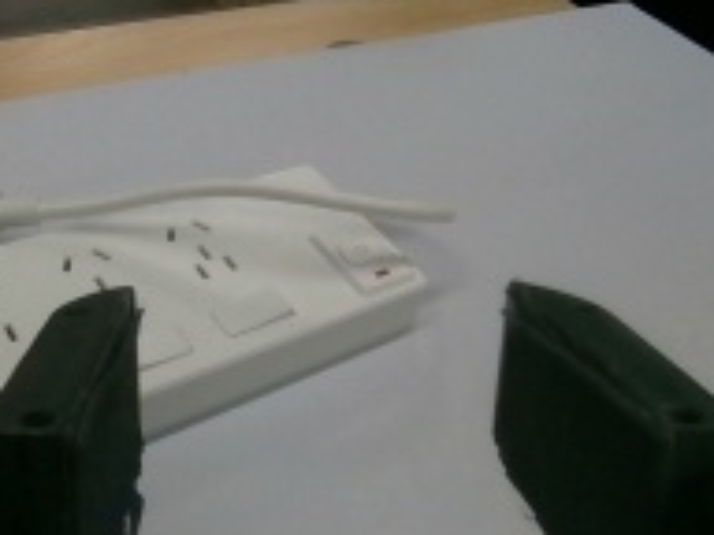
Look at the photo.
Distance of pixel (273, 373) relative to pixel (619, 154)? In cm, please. 28.8
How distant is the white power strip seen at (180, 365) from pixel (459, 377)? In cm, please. 11.9
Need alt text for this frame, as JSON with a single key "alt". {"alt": "Wrist camera view of a white power strip and a white cable on a pale surface, with two dark gripper fingers in the foreground"}
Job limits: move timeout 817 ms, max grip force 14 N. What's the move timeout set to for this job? 817 ms
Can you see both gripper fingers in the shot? Yes, both are visible.
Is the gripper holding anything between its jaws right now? No, there's nothing clamped between the jaws.
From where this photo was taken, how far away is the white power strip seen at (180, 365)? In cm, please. 26.5
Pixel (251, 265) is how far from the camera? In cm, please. 30.9
